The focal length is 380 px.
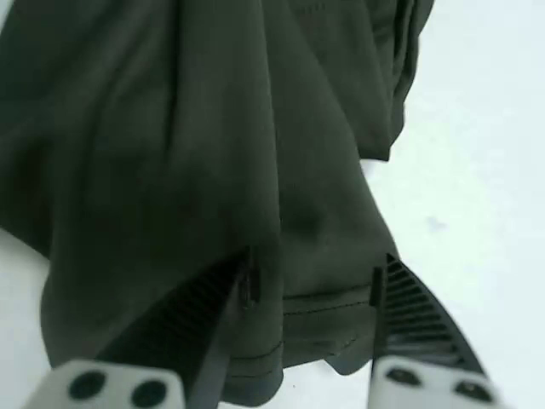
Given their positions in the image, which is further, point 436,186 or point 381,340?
point 436,186

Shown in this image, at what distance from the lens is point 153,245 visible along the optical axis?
0.155m

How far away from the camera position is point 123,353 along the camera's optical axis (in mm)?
84

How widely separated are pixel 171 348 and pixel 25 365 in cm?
11.3

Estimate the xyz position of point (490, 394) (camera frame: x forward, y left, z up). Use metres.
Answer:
(0.072, -0.039, -0.035)

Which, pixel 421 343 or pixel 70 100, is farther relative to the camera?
pixel 70 100

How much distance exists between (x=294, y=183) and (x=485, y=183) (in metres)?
0.090

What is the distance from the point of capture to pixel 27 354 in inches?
6.20

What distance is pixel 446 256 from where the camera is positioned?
17.5cm

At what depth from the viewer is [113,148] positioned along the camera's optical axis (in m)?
0.152

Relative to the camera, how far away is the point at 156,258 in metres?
0.155

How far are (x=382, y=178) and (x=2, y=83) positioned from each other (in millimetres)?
156

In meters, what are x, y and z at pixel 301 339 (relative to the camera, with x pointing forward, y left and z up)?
(0.158, -0.008, -0.055)

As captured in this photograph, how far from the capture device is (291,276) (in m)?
0.157

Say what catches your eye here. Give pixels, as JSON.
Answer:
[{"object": "dark shirt", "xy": [212, 154]}]

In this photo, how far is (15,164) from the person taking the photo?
147 mm

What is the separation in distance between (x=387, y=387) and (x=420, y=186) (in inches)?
4.54
